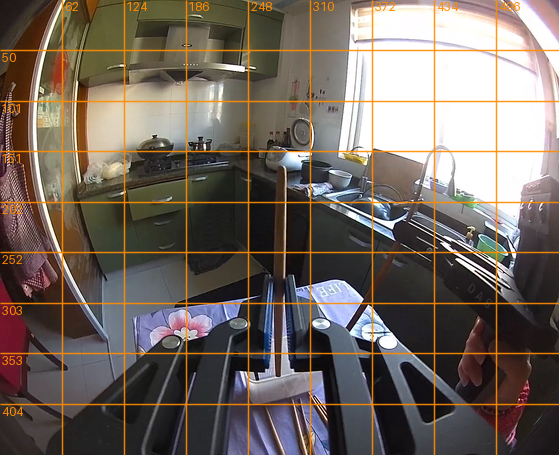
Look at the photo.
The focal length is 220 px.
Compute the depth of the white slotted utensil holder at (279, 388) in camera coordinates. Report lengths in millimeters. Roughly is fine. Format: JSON {"estimate_mm": 266}
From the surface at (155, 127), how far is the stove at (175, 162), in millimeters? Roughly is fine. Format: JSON {"estimate_mm": 469}
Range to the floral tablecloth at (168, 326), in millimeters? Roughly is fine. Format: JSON {"estimate_mm": 438}
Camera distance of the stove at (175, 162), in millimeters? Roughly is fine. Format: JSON {"estimate_mm": 1577}
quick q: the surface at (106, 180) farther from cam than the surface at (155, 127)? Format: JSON {"estimate": false}
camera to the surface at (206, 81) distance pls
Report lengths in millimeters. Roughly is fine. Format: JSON {"estimate_mm": 1656}
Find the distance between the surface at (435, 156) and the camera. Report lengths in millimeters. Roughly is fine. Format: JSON {"estimate_mm": 1004}
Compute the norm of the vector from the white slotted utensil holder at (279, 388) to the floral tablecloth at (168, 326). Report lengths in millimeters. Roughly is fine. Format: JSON {"estimate_mm": 321}
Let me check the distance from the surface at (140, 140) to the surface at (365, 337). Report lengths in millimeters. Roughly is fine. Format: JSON {"estimate_mm": 2110}
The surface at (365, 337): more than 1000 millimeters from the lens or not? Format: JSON {"estimate": false}
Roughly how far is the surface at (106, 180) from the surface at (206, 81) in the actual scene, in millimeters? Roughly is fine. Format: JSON {"estimate_mm": 1314}
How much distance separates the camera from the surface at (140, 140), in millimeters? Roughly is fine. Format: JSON {"estimate_mm": 1541}
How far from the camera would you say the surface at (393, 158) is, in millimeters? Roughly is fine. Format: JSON {"estimate_mm": 1191}
